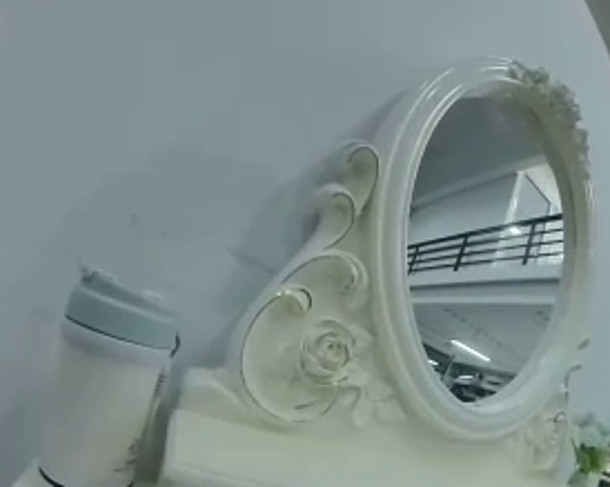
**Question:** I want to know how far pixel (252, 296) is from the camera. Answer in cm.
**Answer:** 38.5 centimeters.

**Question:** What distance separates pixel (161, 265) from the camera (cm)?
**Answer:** 36.1 centimeters.

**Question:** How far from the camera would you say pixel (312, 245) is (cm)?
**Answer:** 37.0 centimeters.

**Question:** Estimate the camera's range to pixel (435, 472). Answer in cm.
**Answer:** 33.9 centimeters.

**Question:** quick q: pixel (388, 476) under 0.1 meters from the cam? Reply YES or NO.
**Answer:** NO.

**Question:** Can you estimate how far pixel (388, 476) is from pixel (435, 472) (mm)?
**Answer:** 130 millimeters.

